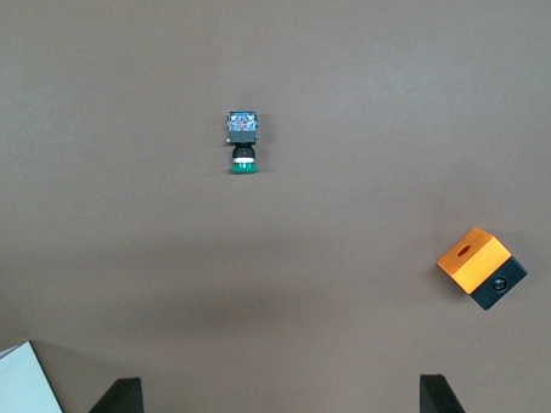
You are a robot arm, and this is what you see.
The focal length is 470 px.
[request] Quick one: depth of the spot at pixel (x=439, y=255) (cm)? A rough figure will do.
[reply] 63 cm
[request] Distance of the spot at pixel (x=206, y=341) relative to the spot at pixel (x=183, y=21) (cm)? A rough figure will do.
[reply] 44 cm
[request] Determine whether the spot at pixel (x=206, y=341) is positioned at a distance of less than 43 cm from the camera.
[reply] No
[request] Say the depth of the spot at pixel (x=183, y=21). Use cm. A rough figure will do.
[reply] 62 cm
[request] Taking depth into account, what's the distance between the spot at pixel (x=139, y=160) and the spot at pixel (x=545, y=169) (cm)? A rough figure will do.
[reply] 55 cm
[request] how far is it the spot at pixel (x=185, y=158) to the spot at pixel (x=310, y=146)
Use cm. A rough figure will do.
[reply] 17 cm
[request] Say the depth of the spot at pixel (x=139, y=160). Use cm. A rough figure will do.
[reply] 65 cm
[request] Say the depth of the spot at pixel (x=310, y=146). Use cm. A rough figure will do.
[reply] 63 cm
